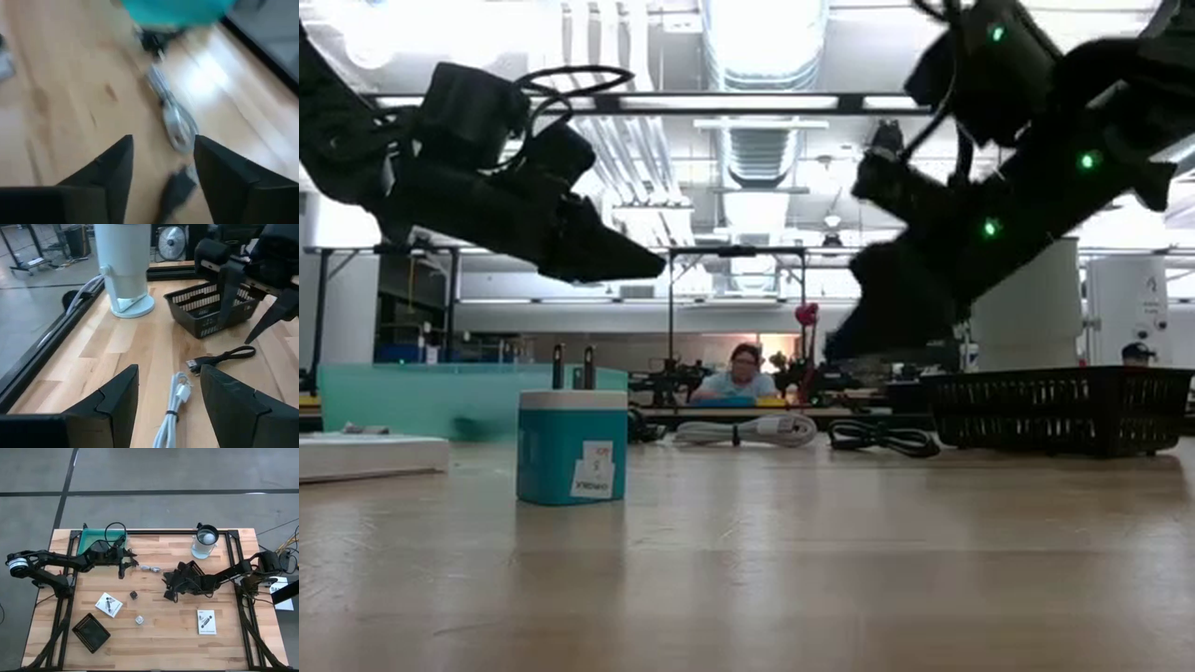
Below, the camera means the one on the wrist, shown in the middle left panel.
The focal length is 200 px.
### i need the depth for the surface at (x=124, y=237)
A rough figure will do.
34 centimetres from the camera.

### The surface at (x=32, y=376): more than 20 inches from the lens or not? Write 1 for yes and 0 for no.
0

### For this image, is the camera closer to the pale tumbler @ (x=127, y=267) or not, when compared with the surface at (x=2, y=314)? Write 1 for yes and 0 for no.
1

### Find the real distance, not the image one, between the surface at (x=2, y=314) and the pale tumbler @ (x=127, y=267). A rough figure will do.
The distance is about 270 centimetres.

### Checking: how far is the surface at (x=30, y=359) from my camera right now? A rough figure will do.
Maybe 35 centimetres.

